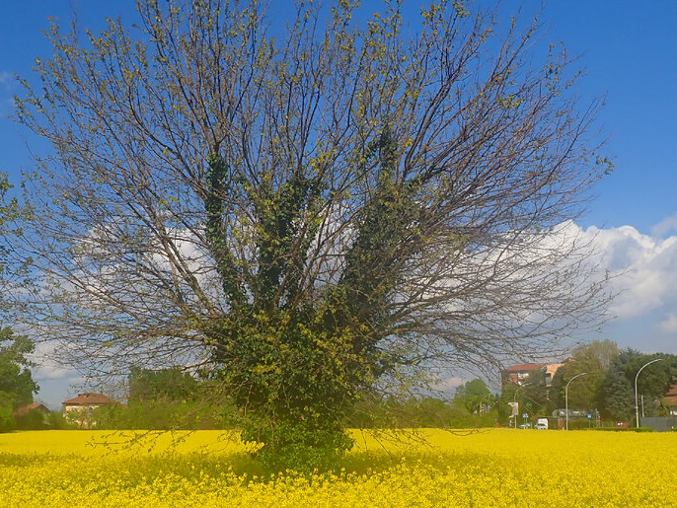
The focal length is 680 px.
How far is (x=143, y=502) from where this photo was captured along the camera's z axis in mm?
9753

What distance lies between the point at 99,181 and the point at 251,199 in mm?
2786

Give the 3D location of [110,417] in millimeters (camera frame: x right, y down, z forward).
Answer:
(-4987, 3584, 14587)

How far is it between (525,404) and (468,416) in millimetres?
61406

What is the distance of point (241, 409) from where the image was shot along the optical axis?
12691 millimetres

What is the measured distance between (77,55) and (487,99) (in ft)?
26.1

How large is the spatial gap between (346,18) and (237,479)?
898cm

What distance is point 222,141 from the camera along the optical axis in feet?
43.8

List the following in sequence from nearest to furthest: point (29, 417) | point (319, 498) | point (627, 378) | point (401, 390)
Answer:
point (319, 498) → point (401, 390) → point (29, 417) → point (627, 378)

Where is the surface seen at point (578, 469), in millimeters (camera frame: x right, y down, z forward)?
(5510, 4935, 15258)

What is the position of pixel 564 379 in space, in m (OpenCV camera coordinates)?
(26.08, 14.55, 77.81)

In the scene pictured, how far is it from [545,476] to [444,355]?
3354mm

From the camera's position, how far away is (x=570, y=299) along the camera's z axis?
1280 centimetres

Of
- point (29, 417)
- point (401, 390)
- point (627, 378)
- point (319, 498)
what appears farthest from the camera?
point (627, 378)

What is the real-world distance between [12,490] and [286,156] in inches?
305

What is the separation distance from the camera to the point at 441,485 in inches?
461

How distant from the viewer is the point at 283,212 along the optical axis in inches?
500

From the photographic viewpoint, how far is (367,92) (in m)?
13.1

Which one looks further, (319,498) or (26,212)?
(26,212)

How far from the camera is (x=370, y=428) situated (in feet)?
43.6

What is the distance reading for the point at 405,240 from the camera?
12.4 m

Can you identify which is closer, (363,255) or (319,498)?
(319,498)
